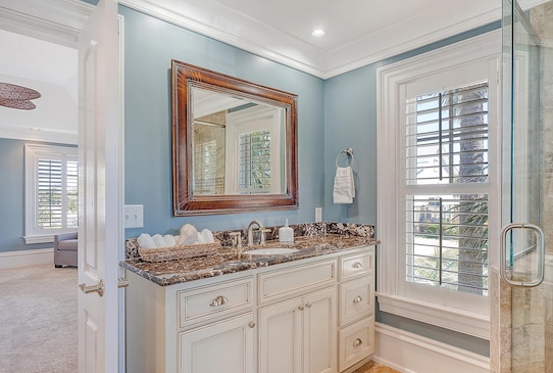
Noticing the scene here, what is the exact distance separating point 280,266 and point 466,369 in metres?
1.44

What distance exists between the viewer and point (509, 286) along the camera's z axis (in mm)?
1419

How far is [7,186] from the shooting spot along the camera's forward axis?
5.83 m

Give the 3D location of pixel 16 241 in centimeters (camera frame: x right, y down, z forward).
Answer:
(-456, 98, 589)

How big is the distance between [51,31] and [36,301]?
3528mm

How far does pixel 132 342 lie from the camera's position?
66.4 inches

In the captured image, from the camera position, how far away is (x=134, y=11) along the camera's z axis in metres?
1.93

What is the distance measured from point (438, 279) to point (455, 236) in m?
0.33

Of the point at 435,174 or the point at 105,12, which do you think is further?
the point at 435,174

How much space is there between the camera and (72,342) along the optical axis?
285 centimetres

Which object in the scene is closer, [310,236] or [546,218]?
[546,218]

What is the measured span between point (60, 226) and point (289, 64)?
5.79 metres

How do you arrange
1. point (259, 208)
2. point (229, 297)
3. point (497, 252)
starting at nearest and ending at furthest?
1. point (229, 297)
2. point (497, 252)
3. point (259, 208)

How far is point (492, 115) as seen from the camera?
6.63 feet

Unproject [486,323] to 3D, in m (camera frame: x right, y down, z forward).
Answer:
(1.29, 0.84, 1.97)

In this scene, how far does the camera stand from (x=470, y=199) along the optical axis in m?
2.10

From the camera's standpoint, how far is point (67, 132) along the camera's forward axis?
629 cm

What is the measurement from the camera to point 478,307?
204 cm

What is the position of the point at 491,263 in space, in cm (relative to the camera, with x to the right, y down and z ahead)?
(133, 47, 199)

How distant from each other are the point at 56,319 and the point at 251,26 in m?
3.39

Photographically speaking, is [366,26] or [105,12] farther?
[366,26]

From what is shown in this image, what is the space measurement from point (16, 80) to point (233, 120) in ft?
13.5

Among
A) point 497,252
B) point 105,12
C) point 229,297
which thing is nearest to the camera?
point 105,12
